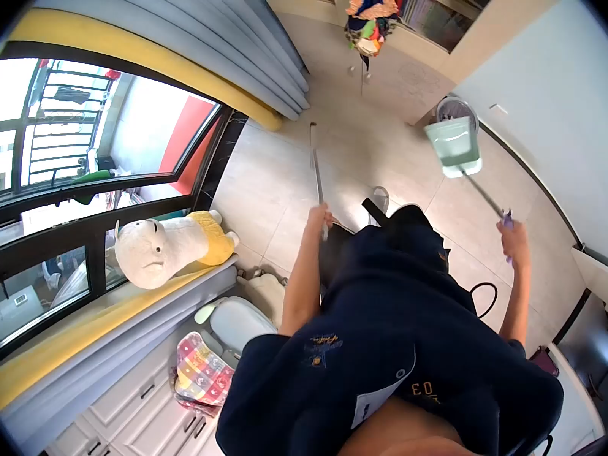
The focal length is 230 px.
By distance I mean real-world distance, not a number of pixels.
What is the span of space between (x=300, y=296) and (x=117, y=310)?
0.932 m

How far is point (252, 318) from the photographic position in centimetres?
119.1

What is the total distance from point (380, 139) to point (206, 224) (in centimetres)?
113.4

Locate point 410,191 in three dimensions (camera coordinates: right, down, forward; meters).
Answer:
(0.637, -0.220, 1.284)

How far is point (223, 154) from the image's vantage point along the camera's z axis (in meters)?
1.599

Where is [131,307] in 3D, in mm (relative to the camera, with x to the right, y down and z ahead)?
(-804, 360, 819)

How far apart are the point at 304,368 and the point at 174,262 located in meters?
0.912

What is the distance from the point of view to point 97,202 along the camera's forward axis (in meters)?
1.738

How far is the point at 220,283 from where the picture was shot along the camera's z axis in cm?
148.3

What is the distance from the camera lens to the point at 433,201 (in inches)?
49.56

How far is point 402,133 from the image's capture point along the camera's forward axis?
1.193 m

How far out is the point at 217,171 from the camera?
1.618 meters

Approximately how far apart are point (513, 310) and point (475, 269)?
124.5 centimetres

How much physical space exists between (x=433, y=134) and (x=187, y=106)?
1.769 metres

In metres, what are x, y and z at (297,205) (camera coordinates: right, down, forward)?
(-0.041, -0.153, 1.575)

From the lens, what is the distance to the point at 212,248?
51.68 inches

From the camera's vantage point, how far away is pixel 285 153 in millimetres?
1511

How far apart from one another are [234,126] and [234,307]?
3.995ft
